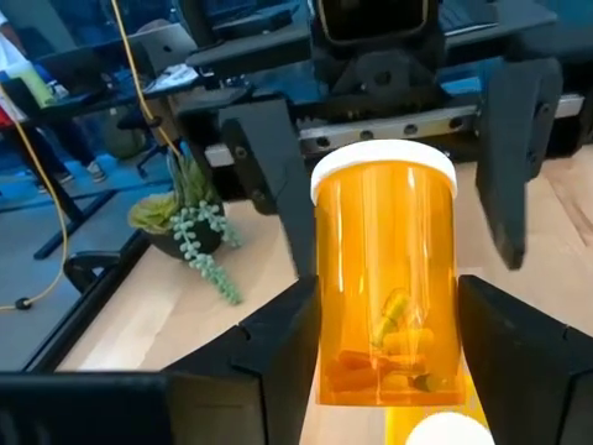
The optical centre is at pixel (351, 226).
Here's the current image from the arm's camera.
The camera defines the axes x right, y forward, z up. What's the position of the translucent orange pill bottle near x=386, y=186 relative to it in inches?
0.3, 4.1, 0.4
